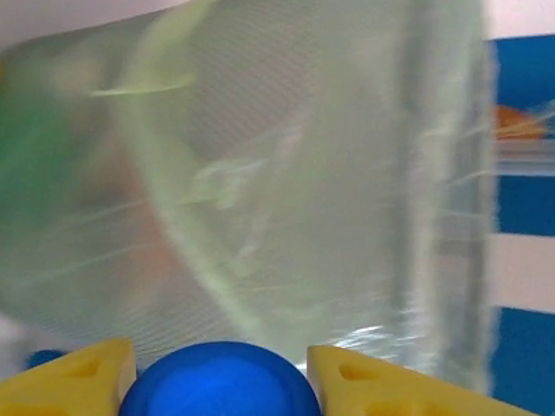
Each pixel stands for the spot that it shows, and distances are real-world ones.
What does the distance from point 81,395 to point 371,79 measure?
0.119 meters

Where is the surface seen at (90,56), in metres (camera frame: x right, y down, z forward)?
(-0.096, -0.078, 0.266)

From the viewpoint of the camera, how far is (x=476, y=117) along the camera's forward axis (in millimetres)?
383

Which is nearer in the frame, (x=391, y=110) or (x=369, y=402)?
(x=369, y=402)

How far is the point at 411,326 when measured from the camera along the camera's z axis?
0.169 m

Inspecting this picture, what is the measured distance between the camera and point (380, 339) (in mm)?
170

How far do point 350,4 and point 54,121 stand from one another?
169 mm

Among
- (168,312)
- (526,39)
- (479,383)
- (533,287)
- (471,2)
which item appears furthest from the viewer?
(533,287)

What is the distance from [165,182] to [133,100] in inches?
1.48

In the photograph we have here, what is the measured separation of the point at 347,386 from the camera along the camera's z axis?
77 mm

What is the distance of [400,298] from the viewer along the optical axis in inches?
6.63

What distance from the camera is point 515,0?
60.7cm

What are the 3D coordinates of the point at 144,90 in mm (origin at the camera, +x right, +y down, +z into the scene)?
(-54, -47, 213)

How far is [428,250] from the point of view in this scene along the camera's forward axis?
0.168 metres

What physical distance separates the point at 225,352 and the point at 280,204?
0.323 ft

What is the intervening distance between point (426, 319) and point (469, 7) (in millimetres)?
101

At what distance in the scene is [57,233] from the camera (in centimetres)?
26.3

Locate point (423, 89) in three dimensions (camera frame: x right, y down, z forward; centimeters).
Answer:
(4.3, -3.6, 16.6)

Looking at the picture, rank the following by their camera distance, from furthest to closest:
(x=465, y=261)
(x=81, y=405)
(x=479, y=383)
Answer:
(x=465, y=261), (x=479, y=383), (x=81, y=405)

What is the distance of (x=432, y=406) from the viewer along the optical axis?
7.5cm

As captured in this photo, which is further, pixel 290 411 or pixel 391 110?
pixel 391 110

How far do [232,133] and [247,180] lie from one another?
0.077 ft

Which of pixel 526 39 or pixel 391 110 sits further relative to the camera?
pixel 526 39
